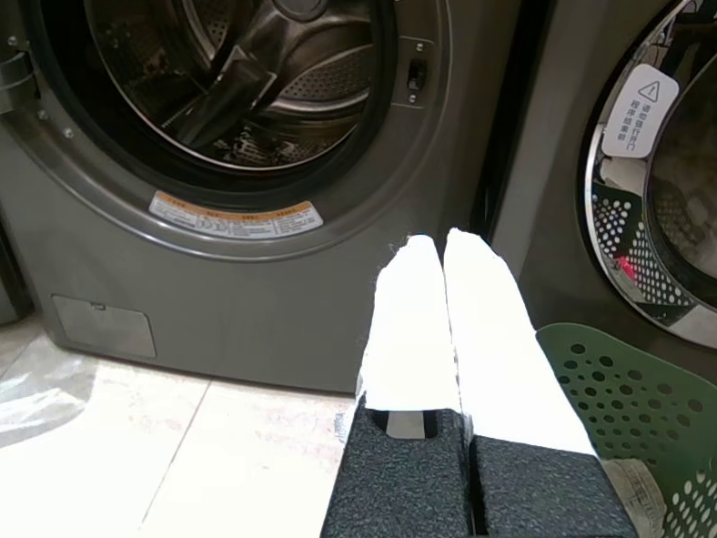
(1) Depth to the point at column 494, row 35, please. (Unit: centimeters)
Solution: 63.7 centimeters
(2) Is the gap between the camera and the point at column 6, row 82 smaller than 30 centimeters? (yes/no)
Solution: No
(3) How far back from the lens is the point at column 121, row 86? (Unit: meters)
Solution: 0.874 meters
